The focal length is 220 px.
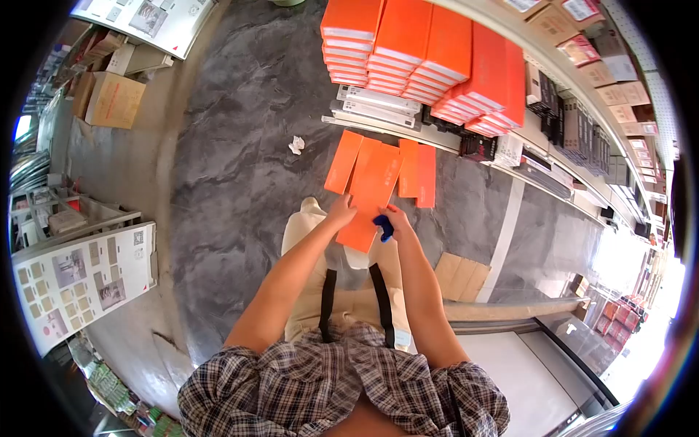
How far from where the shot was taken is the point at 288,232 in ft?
2.311

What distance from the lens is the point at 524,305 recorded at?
1.351 metres

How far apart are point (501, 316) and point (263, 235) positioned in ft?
5.899

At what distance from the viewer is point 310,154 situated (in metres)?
1.181

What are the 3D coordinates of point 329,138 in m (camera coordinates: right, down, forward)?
(-0.106, -0.392, 1.167)

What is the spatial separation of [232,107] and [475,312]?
83.81 inches

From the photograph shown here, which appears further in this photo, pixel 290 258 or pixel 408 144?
pixel 408 144

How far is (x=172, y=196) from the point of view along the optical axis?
1150 millimetres

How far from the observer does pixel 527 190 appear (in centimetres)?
125.8

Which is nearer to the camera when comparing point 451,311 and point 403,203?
point 403,203

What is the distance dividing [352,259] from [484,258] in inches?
36.04

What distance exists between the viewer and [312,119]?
113.7 cm

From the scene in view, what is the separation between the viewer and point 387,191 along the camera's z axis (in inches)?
25.92

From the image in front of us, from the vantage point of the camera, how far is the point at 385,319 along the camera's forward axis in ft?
1.685

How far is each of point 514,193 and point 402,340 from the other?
4.392 feet

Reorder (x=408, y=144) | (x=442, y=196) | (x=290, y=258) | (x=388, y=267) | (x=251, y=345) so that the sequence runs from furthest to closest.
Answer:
1. (x=442, y=196)
2. (x=408, y=144)
3. (x=388, y=267)
4. (x=290, y=258)
5. (x=251, y=345)

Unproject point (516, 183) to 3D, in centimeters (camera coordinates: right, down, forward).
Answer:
(116.4, -18.7, 122.3)

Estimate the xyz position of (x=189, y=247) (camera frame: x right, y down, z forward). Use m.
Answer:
(-1.095, 0.255, 1.239)

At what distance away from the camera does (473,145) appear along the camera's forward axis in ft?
3.005

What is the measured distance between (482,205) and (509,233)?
34.9 centimetres

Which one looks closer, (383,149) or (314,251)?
(314,251)

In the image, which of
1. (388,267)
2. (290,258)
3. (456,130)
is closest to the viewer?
(290,258)

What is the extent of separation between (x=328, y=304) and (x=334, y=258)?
2.464 feet
